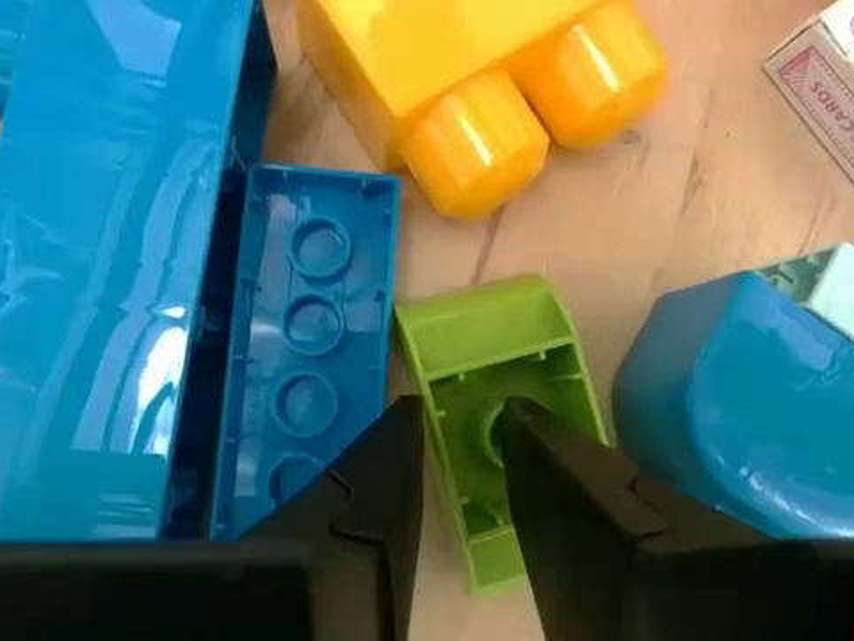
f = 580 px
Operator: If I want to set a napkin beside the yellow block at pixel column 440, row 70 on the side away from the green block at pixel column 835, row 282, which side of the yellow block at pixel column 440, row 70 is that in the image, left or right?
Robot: left
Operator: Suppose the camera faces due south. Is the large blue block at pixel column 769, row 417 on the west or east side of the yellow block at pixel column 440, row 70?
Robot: west
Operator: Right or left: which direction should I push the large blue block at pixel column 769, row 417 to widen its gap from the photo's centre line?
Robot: right
